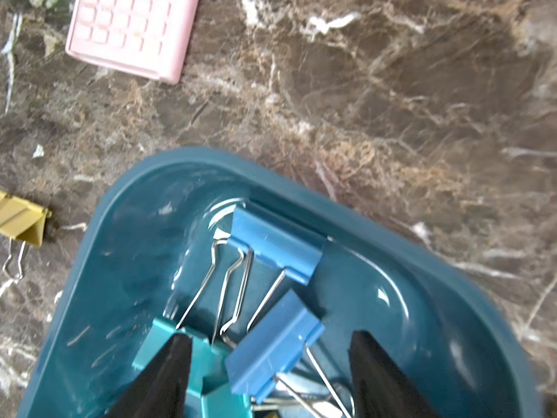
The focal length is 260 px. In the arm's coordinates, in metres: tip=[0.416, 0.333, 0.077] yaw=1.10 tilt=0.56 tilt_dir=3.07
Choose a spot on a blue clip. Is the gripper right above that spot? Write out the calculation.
Blue clip: at (267, 353)
Where the gripper would land: (289, 302)
Offset right in the image: about -0.010 m
Offset up in the image: about -0.022 m
Image right, in the arm's axes = (cos(yaw), sin(yaw)) = (cos(1.10), sin(1.10)) = (0.454, 0.891)
Image up, in the arm's axes = (-sin(yaw), cos(yaw)) = (-0.891, 0.454)
Move = offset right * image right + offset up * image up = -0.010 * (0.454, 0.891) + (-0.022) * (-0.891, 0.454) = (0.015, -0.019) m
Target = tip + move = (0.416, 0.333) + (0.015, -0.019) = (0.431, 0.314) m
Distance to move = sqrt(0.015^2 + (-0.019)^2) = 0.024 m
Lined up (within 0.02 m)? 0.024 >= 0.02, so no
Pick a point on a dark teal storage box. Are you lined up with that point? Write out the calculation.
Dark teal storage box: at (382, 288)
Where the gripper would land: (289, 302)
Offset right in the image: about 0.049 m
Offset up in the image: about 0.008 m
Image right, in the arm's axes = (cos(yaw), sin(yaw)) = (cos(1.10), sin(1.10)) = (0.454, 0.891)
Image up, in the arm's axes = (-sin(yaw), cos(yaw)) = (-0.891, 0.454)
Move = offset right * image right + offset up * image up = 0.049 * (0.454, 0.891) + 0.008 * (-0.891, 0.454) = (0.015, 0.047) m
Target = tip + move = (0.416, 0.333) + (0.015, 0.047) = (0.431, 0.380) m
Distance to move = sqrt(0.015^2 + 0.047^2) = 0.049 m
Lined up (within 0.02 m)? 0.049 >= 0.02, so no
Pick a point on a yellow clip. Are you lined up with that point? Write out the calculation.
Yellow clip: at (8, 214)
Where the gripper would land: (289, 302)
Offset right in the image: about -0.203 m
Offset up in the image: about 0.042 m
Image right, in the arm's axes = (cos(yaw), sin(yaw)) = (cos(1.10), sin(1.10)) = (0.454, 0.891)
Image up, in the arm's axes = (-sin(yaw), cos(yaw)) = (-0.891, 0.454)
Move = offset right * image right + offset up * image up = -0.203 * (0.454, 0.891) + 0.042 * (-0.891, 0.454) = (-0.130, -0.162) m
Target = tip + move = (0.416, 0.333) + (-0.130, -0.162) = (0.286, 0.171) m
Distance to move = sqrt((-0.130)^2 + (-0.162)^2) = 0.208 m
Lined up (within 0.02 m)? 0.208 >= 0.02, so no
